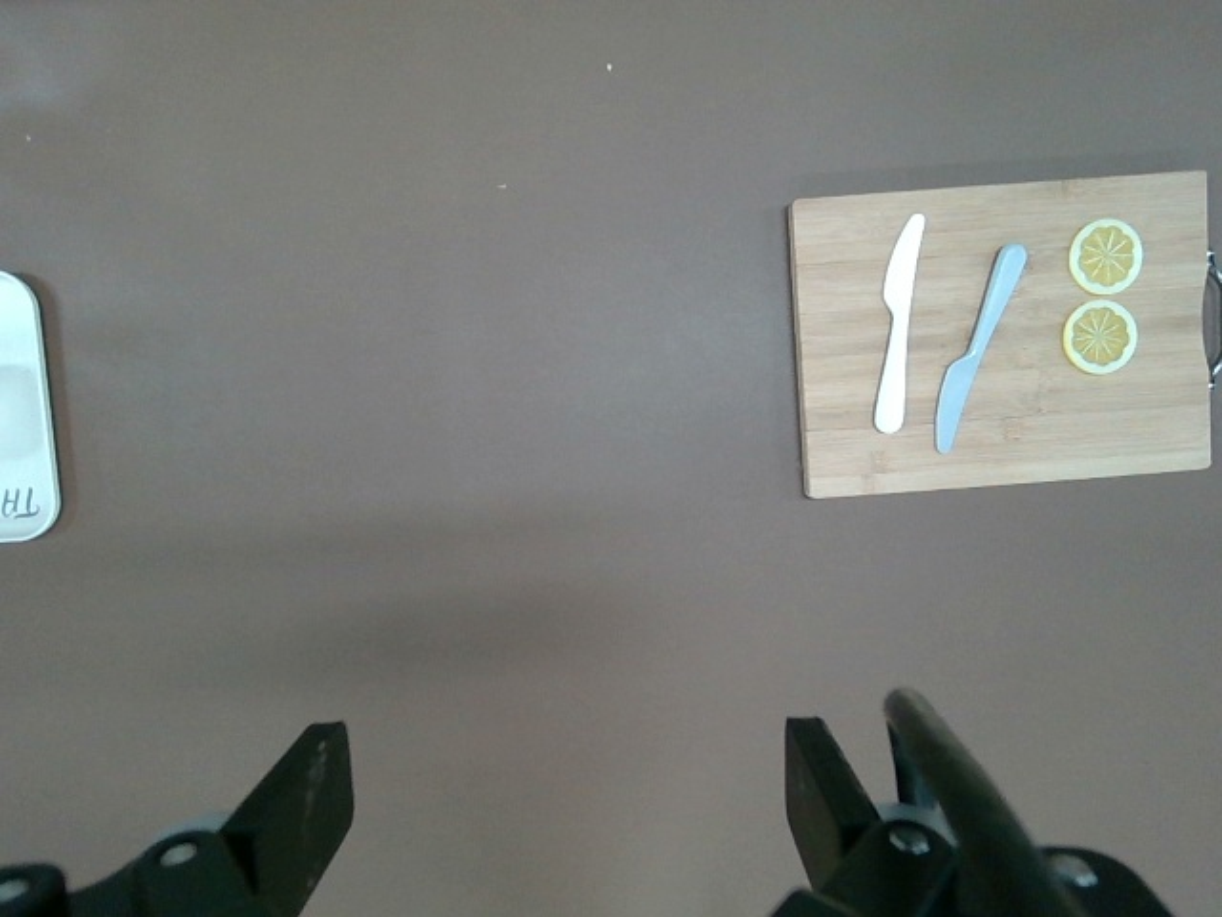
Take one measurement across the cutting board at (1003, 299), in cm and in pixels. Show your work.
True size ~ 23.9 cm
Opposite edges: (996, 186), (1016, 483)
Size in pixels = sqrt((1016 - 996)**2 + (483 - 186)**2) = 298 px
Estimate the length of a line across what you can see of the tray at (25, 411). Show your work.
True size ~ 20.6 cm
Opposite edges: (31, 287), (31, 539)
Size in pixels = 539 - 287 = 252 px
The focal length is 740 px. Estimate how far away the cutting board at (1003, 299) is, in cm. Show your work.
Distance = focal length * true size / size in pixels = 740 * 23.9 / 298 = 59.3 cm
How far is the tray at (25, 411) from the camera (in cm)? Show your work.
Distance = focal length * true size / size in pixels = 740 * 20.6 / 252 = 60.5 cm
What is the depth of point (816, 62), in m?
0.586
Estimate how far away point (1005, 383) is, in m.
0.594
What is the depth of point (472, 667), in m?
0.619
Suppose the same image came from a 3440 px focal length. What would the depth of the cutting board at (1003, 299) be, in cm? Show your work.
Distance = focal length * true size / size in pixels = 3440 * 23.9 / 298 = 275.9 cm
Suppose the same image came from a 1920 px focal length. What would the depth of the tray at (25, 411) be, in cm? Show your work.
Distance = focal length * true size / size in pixels = 1920 * 20.6 / 252 = 157.0 cm
